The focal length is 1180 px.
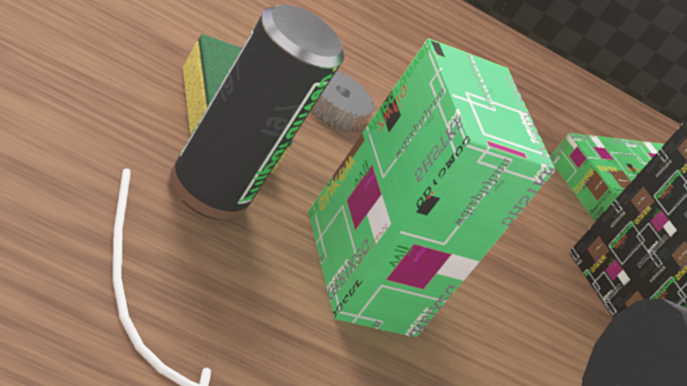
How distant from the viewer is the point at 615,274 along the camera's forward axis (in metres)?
0.884

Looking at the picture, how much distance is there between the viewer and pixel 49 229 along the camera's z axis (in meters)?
0.648

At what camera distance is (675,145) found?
851mm

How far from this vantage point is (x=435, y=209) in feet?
2.184

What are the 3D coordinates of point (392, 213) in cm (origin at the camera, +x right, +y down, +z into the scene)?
(2.9, 1.2, 68.6)

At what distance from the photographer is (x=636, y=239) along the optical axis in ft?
2.859

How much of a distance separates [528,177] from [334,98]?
0.807ft

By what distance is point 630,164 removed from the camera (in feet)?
3.368

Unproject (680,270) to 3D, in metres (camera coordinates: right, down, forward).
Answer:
(0.242, 0.055, 0.840)

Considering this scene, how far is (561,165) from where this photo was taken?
1013mm

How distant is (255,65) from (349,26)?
36.0 cm

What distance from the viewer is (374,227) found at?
700 mm

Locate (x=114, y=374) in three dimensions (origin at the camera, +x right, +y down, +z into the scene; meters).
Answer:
(-0.115, 0.091, 0.597)

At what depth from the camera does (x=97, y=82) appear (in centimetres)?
76.8

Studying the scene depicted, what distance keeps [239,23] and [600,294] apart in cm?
34.8

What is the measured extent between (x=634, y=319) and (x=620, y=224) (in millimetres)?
303
